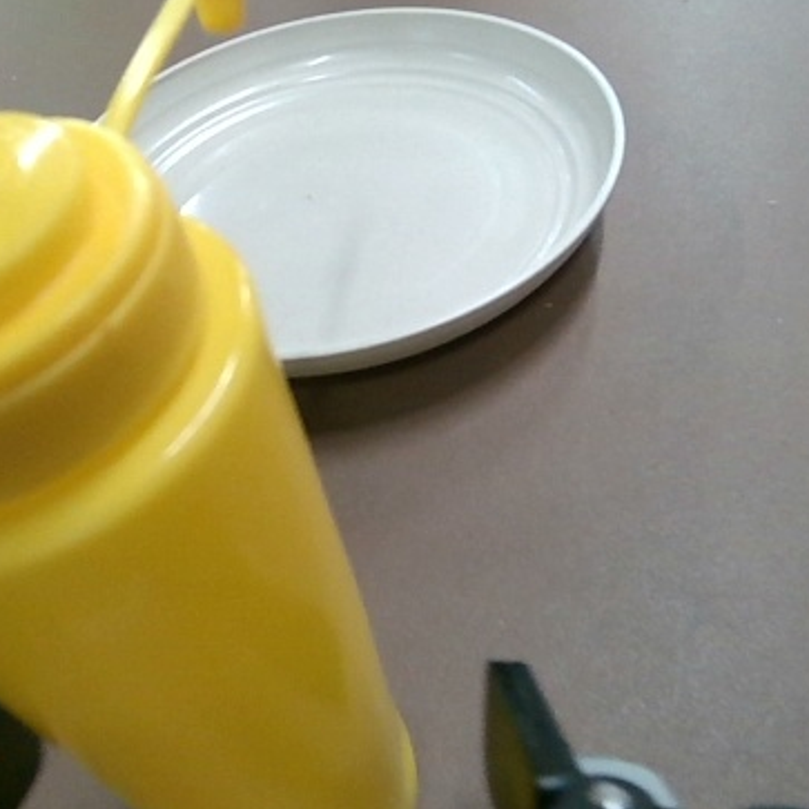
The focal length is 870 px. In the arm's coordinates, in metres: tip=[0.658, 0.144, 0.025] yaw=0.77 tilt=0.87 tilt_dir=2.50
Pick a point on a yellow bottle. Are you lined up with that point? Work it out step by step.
Yellow bottle: at (88, 529)
Spot straight below the gripper: (269, 687)
Offset right in the picture ≈ 0.009 m, after correcting for the viewing angle (in raw pixels, the point is left of the landing spot)
Offset up in the picture ≈ -0.027 m, after correcting for the viewing angle (in raw pixels, the point is above the landing spot)
Picture right, in the arm's axes = (cos(yaw), sin(yaw)) = (cos(0.77), sin(0.77)) = (0.718, 0.696)
Picture up, in the arm's axes = (-sin(yaw), cos(yaw)) = (-0.696, 0.718)
Move = offset right × picture right + offset up × picture up = 0.009 × (0.718, 0.696) + (-0.027) × (-0.696, 0.718) = (0.025, -0.013) m
New position = tip + move = (0.658, 0.144) + (0.025, -0.013) = (0.683, 0.131) m
Length of the move = √(0.025² + (-0.013)²) = 0.028 m
Lined up (within 0.02 m)? 0.028 ≥ 0.02, so no
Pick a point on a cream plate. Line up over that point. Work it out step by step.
Cream plate: at (388, 179)
Spot straight below the gripper: (269, 687)
Offset right in the picture ≈ 0.032 m
Offset up in the picture ≈ 0.193 m
Picture right, in the arm's axes = (cos(yaw), sin(yaw)) = (cos(0.77), sin(0.77)) = (0.718, 0.696)
Picture up, in the arm's axes = (-sin(yaw), cos(yaw)) = (-0.696, 0.718)
Move = offset right × picture right + offset up × picture up = 0.032 × (0.718, 0.696) + 0.193 × (-0.696, 0.718) = (-0.111, 0.161) m
New position = tip + move = (0.658, 0.144) + (-0.111, 0.161) = (0.547, 0.305) m
Length of the move = √((-0.111)² + 0.161²) = 0.196 m
Lined up to begin with (within 0.02 m)? 0.196 ≥ 0.02, so no
